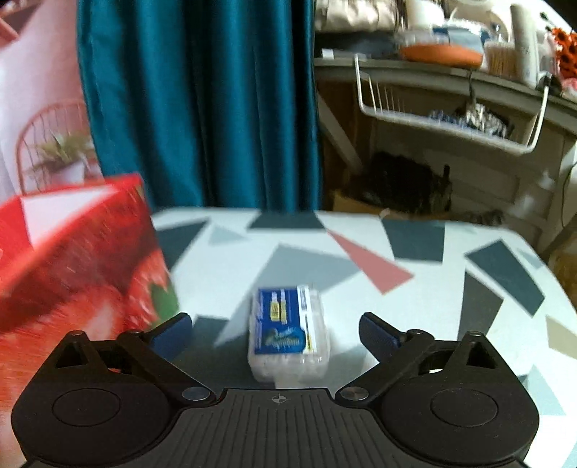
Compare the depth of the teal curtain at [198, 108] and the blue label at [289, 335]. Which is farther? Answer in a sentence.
That would be the teal curtain.
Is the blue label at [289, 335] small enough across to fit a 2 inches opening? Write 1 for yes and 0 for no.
1
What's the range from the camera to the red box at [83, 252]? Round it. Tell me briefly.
5 inches from the camera.
